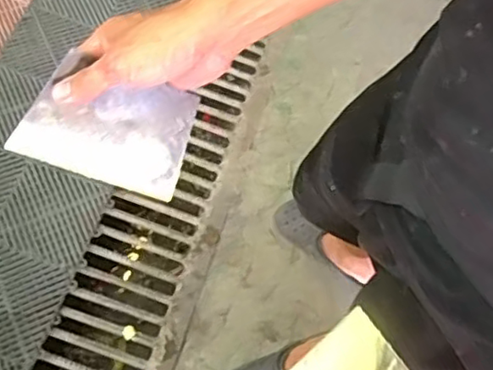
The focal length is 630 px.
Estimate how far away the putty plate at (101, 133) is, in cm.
53.0
